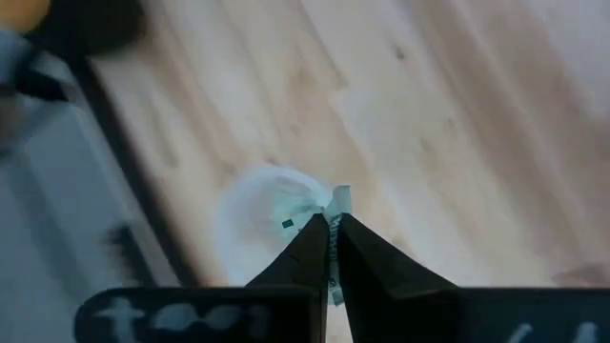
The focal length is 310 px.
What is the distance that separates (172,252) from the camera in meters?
0.350

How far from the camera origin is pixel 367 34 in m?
0.281

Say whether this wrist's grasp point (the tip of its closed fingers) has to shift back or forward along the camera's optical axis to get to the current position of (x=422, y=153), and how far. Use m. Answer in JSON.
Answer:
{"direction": "forward", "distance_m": 0.168}

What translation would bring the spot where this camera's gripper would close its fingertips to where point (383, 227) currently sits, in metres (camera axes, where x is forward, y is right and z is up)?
(0.184, 0.062, -0.030)

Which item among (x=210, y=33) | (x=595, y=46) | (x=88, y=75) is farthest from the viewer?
(x=88, y=75)

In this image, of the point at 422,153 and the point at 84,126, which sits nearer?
the point at 422,153

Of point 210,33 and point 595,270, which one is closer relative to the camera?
point 595,270

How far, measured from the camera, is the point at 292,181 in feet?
1.025

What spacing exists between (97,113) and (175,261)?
0.196m

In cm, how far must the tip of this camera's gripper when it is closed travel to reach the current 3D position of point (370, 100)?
20.3

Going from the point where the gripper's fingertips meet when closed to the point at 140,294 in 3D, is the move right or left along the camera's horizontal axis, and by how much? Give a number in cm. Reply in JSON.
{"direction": "left", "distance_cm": 2.9}

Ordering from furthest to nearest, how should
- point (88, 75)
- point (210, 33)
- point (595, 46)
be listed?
point (88, 75)
point (210, 33)
point (595, 46)

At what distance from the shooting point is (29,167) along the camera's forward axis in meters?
0.409

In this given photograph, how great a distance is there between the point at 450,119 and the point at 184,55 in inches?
10.94

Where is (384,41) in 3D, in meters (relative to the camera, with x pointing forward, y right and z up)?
(0.277, 0.070, 0.121)

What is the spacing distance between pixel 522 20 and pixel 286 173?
0.242m

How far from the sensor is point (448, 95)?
26.8 cm

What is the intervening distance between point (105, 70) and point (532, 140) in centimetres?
45.0

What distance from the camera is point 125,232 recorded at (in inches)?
14.70

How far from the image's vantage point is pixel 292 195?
1.028 feet

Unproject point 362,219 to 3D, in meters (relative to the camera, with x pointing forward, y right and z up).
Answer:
(0.298, 0.053, -0.043)

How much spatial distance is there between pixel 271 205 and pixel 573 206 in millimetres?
266

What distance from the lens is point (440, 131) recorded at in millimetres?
272

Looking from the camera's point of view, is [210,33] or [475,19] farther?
[210,33]

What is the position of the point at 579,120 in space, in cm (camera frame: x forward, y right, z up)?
(24.5, 21.8, 4.4)

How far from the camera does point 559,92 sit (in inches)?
9.71

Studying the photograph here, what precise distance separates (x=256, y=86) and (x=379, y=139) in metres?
0.135
